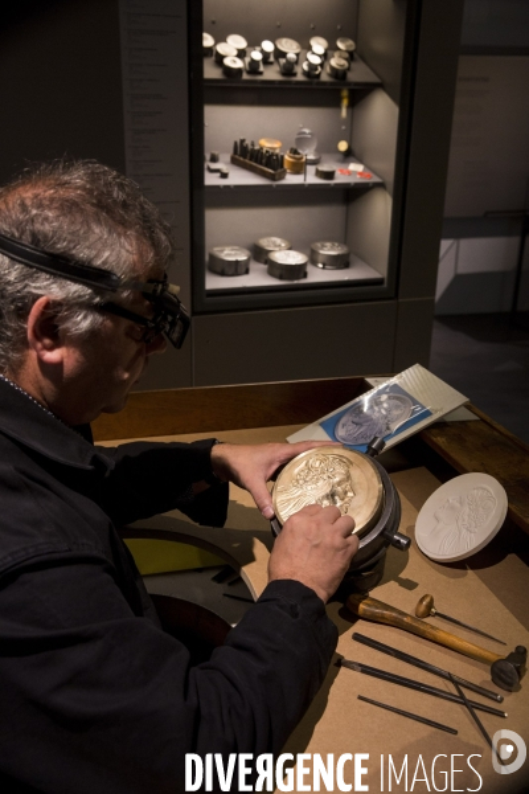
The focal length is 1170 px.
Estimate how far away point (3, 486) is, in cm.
123.3
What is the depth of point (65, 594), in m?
1.198
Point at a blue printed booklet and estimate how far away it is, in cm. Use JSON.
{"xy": [386, 410], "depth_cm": 183.4}
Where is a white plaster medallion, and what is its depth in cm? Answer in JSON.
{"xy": [460, 518], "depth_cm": 162.1}
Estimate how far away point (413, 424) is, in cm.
178.9
